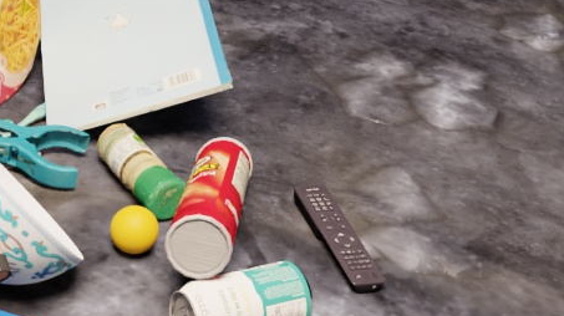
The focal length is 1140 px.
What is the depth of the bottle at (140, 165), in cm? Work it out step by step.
Opposite edges: (102, 132), (177, 207)
Physical size across the view ≈ 9.5 cm
Apparent size = √((177 − 102)² + (207 − 132)²) = 106 px
Distance from the camera = focal length × physical size ÷ apparent size = 1140 × 9.5 ÷ 106 = 102.2 cm
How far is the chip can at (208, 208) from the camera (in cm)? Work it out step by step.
Opposite edges: (226, 136), (191, 279)
Physical size across the view ≈ 12.1 cm
Apparent size = √((226 − 191)² + (279 − 136)²) = 147 px
Distance from the camera = focal length × physical size ÷ apparent size = 1140 × 12.1 ÷ 147 = 93.8 cm
